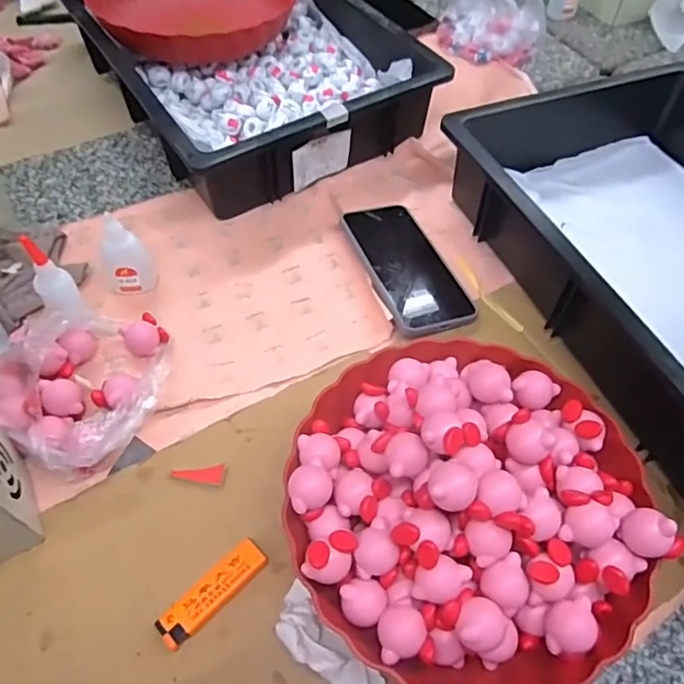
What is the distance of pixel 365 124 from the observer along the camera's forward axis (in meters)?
0.626

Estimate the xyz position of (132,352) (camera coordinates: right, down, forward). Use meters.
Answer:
(-0.187, 0.010, 0.513)

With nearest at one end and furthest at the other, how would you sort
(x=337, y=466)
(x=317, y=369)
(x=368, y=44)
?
(x=337, y=466) < (x=317, y=369) < (x=368, y=44)

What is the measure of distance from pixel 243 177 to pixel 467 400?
324 mm

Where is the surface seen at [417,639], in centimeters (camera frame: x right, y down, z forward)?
(4.5, 17.8, 34.4)

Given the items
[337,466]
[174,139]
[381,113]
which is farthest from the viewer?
[381,113]

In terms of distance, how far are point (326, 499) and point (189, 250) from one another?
325mm

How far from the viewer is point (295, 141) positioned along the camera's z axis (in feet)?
1.891

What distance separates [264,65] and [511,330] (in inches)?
18.43

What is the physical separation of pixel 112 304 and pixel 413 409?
1.069 ft

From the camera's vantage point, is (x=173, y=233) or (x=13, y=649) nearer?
(x=13, y=649)

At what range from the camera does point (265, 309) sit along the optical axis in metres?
0.549

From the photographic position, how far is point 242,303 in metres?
0.553

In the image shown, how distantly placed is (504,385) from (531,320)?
0.144 metres

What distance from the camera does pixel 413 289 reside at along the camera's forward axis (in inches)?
21.20

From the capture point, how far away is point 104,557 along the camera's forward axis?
1.359 ft

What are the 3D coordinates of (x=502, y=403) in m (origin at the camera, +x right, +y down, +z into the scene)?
(0.117, 0.045, 0.417)

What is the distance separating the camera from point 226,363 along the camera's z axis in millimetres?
512

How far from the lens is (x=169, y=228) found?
2.004ft

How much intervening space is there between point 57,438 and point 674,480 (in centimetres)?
47.8

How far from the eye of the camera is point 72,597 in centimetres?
39.8

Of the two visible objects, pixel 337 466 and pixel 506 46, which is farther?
pixel 506 46

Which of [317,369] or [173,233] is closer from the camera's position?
[317,369]
